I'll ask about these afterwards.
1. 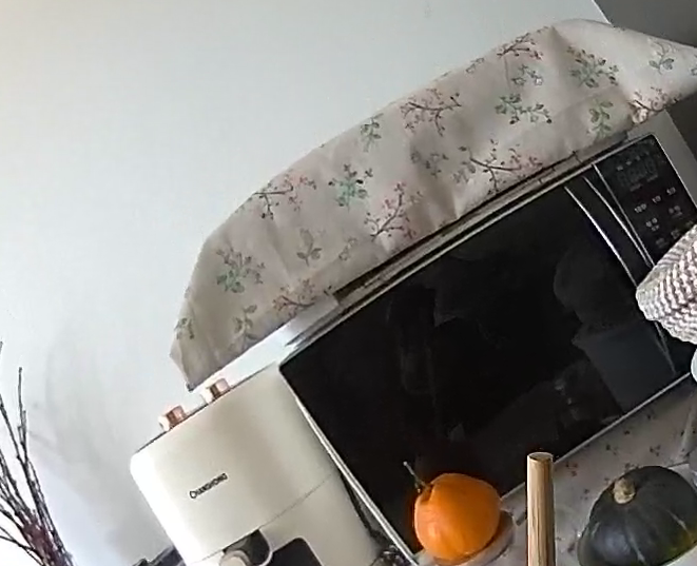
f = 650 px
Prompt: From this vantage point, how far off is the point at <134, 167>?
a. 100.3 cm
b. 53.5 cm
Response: a

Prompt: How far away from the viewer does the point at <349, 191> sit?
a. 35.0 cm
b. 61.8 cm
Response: b

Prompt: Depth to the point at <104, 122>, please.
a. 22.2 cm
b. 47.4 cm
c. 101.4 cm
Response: c

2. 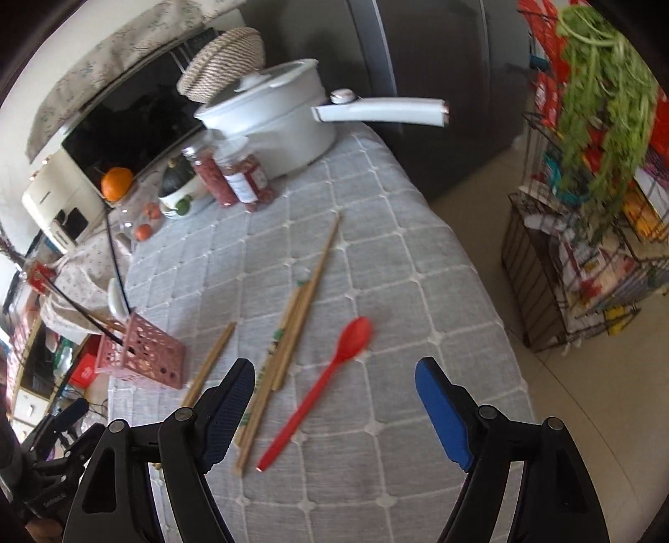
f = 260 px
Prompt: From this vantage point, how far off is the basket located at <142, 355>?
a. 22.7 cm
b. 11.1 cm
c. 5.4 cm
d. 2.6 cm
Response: a

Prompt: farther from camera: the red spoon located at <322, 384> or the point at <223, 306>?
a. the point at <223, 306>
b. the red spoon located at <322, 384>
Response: a

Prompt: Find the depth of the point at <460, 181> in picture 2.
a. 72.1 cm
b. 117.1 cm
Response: a

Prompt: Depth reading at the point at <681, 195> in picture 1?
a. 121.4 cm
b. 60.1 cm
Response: b

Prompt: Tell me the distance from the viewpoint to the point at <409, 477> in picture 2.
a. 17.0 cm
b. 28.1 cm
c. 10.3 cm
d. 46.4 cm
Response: a

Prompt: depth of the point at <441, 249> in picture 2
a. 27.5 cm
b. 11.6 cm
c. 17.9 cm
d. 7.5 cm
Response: a

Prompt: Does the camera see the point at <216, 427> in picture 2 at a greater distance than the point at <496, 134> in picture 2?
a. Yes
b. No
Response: b

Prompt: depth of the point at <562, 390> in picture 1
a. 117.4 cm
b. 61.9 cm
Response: b

